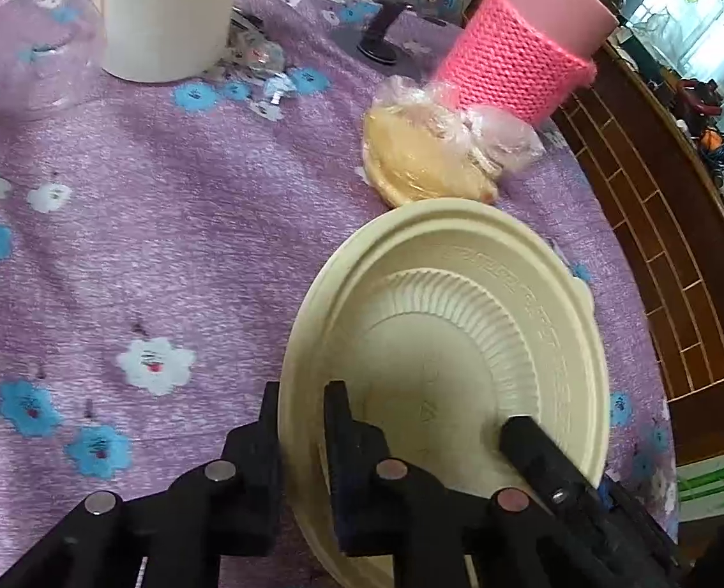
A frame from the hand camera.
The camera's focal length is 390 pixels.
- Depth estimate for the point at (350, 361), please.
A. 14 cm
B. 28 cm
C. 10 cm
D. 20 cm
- A. 14 cm
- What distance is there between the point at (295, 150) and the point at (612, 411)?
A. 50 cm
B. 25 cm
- B. 25 cm
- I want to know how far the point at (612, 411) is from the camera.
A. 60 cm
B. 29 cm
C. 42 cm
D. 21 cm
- D. 21 cm
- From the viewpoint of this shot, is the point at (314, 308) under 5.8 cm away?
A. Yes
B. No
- B. No
